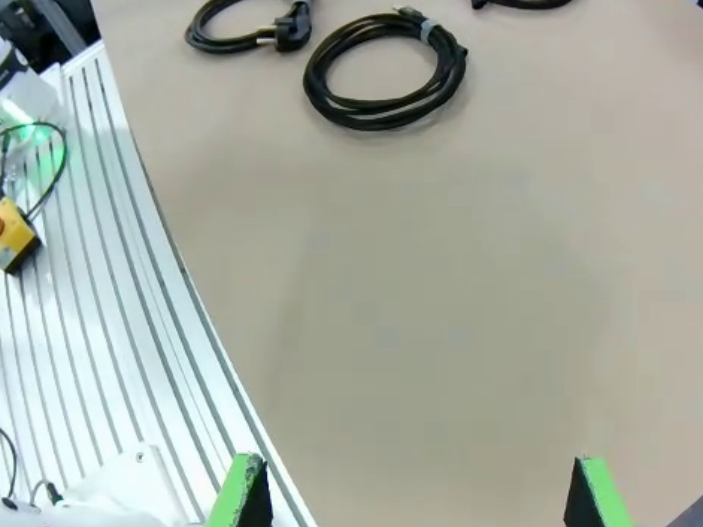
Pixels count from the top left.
Looking through the camera, the spot at pixel 291,327 is about 0.38m away.
The distance between the lens and the spot at pixel 466,381 is 0.34m.
The picture puts the spot at pixel 445,402 at a depth of 0.33m.
The distance from the camera to the spot at pixel 664,400 comes out to 0.30m.
Comparing how far the spot at pixel 603,441 and the spot at pixel 193,115 are from the camera, the nearer is the spot at pixel 603,441.
